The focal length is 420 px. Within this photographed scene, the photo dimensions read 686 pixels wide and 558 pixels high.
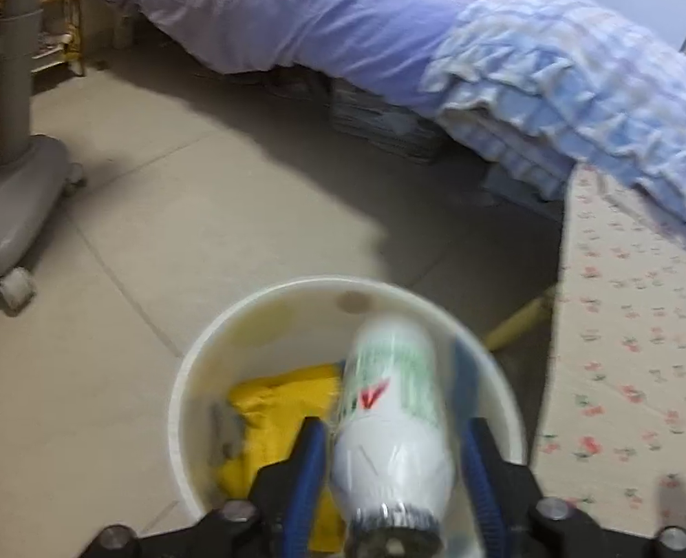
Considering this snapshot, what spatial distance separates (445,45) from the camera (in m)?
0.519

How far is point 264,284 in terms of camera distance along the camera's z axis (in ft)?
2.104

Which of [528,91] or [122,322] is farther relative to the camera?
[122,322]

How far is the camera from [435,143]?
0.904m

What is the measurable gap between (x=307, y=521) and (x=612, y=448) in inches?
8.05

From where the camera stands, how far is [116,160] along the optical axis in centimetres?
80.8

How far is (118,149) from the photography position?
837 millimetres

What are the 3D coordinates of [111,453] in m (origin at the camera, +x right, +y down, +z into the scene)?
(-0.290, 0.201, 0.431)

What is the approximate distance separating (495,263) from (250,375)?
605 millimetres

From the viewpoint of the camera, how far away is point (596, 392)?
22.1cm

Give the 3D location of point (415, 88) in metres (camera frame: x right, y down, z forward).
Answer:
(0.103, -0.296, 0.602)

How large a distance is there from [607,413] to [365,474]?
195mm

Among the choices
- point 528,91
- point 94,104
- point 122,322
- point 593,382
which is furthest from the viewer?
point 94,104

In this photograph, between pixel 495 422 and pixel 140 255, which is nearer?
pixel 495 422

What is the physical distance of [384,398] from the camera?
0.383 ft

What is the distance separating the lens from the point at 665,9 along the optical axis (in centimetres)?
135.9

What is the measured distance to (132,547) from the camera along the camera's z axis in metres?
0.062

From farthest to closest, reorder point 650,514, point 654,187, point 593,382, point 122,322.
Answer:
point 122,322 → point 654,187 → point 593,382 → point 650,514

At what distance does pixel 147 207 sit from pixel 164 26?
0.586m

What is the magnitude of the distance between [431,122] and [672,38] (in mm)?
1816

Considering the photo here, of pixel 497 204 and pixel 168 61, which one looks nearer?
pixel 497 204

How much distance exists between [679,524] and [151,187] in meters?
0.894

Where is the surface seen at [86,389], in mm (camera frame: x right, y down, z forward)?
(-349, 135, 478)
